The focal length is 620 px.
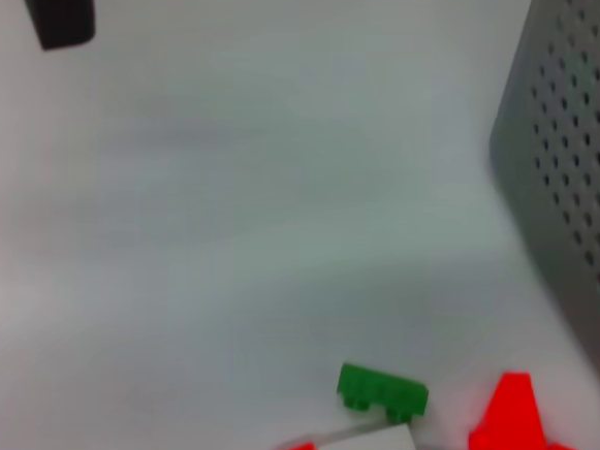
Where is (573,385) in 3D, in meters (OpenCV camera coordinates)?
(0.105, 0.061, 0.239)

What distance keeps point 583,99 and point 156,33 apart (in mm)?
257

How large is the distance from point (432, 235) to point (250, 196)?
0.09 m

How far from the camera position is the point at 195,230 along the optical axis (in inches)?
11.18

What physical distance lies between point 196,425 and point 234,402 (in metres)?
0.02

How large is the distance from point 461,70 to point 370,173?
10.7 cm

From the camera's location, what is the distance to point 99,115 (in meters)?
0.33

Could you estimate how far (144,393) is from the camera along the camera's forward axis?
0.23 meters

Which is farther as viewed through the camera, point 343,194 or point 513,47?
point 513,47

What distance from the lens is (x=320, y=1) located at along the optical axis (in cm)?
41.5

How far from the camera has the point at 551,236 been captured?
0.822 ft

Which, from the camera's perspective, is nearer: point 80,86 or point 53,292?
point 53,292

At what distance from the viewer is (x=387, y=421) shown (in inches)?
8.91

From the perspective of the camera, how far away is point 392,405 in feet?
0.72

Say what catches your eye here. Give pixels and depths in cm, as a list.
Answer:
- green block (382, 391): 22.3 cm

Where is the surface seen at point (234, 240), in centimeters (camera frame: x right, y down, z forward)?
(-2.9, 0.7, 28.1)

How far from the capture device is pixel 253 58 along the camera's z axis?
371 mm

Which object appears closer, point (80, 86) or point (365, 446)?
point (365, 446)
